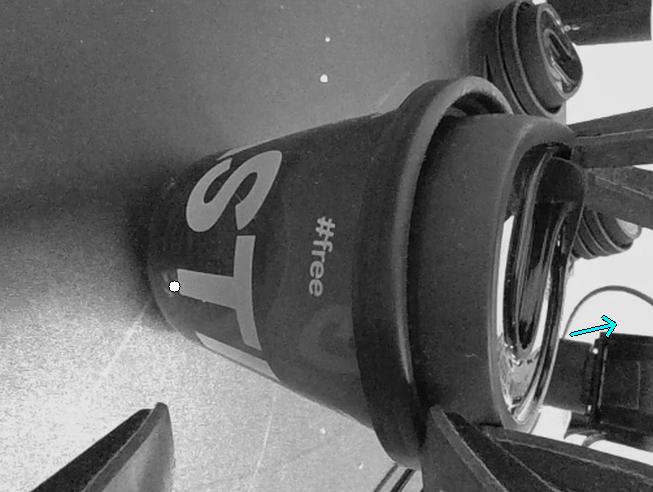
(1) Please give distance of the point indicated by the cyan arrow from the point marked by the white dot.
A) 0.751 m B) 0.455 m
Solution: A
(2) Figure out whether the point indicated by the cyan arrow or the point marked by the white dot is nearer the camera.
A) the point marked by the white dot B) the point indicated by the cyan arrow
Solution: A
